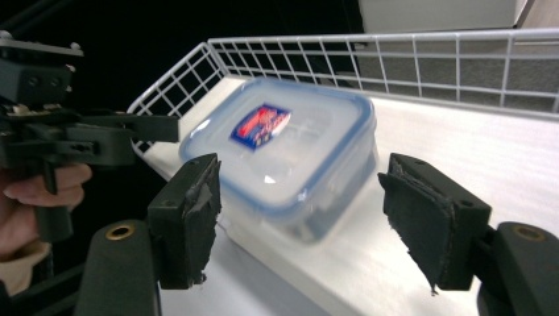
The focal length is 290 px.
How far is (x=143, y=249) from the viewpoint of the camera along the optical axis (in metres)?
0.062

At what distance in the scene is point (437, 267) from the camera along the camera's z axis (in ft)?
0.243

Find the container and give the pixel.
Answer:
(290, 150)

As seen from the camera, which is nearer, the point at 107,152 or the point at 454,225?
the point at 454,225

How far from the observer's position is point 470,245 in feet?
0.228

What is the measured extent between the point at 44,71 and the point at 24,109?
0.115ft

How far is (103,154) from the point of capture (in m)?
0.181

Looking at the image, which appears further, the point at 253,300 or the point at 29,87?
the point at 253,300

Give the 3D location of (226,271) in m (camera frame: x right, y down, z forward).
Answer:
(-0.079, 0.171, 0.427)

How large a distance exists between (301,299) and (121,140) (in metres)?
0.286

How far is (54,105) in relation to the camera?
0.823 feet

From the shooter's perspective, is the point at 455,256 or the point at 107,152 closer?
the point at 455,256

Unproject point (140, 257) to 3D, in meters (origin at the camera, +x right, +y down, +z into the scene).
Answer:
(-0.029, 0.021, 0.060)

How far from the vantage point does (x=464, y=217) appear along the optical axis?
0.220ft

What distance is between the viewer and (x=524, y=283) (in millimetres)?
52

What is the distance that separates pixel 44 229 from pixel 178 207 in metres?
0.267

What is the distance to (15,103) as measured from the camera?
22.2 centimetres
